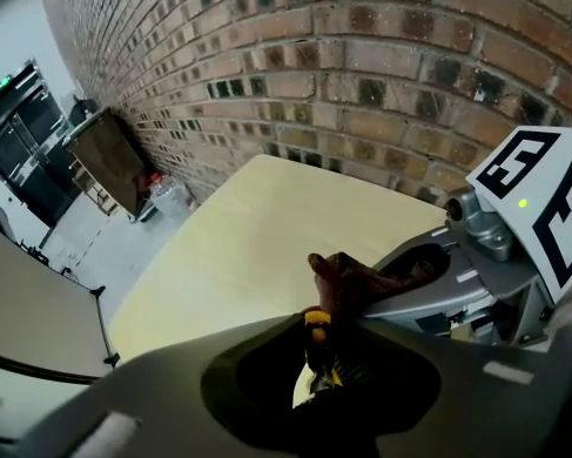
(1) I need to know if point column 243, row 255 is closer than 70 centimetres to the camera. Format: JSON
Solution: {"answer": true}
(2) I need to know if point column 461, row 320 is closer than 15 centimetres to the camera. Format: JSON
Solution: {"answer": true}
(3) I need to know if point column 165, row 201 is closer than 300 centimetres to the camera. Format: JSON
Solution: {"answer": true}
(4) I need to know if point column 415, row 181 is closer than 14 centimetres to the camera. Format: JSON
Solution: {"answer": false}
